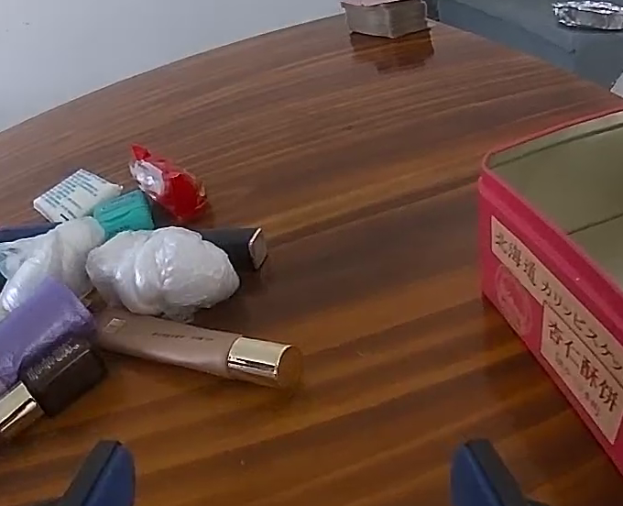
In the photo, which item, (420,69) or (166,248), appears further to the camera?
(420,69)

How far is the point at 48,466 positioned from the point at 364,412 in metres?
0.13

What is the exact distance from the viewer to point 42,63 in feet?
5.76

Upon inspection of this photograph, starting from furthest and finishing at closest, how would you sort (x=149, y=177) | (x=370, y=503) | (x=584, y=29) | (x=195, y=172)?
(x=584, y=29) → (x=195, y=172) → (x=149, y=177) → (x=370, y=503)

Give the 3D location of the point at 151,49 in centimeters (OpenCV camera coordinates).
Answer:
(-54.5, -71.2, 182.0)

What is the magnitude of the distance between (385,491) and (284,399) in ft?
0.19

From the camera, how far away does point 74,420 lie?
0.23m

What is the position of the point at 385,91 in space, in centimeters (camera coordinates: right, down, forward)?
(6.4, -14.1, 47.4)

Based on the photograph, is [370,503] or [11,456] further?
[11,456]

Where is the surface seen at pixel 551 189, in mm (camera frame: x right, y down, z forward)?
(106, -30, 235)

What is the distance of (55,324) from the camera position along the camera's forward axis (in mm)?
245

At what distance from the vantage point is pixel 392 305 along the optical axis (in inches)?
9.65

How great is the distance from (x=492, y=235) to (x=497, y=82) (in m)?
0.29

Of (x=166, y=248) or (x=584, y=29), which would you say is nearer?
(x=166, y=248)

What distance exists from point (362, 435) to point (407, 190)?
17.2 cm

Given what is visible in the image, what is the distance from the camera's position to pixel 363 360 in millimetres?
221

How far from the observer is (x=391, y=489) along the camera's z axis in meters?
0.17

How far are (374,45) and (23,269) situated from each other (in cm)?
47.3

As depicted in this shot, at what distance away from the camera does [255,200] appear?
356mm

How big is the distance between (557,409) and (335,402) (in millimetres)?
82

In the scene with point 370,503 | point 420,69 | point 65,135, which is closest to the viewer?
point 370,503

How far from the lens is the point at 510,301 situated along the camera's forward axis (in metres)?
0.21

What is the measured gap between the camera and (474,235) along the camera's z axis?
27.5 cm
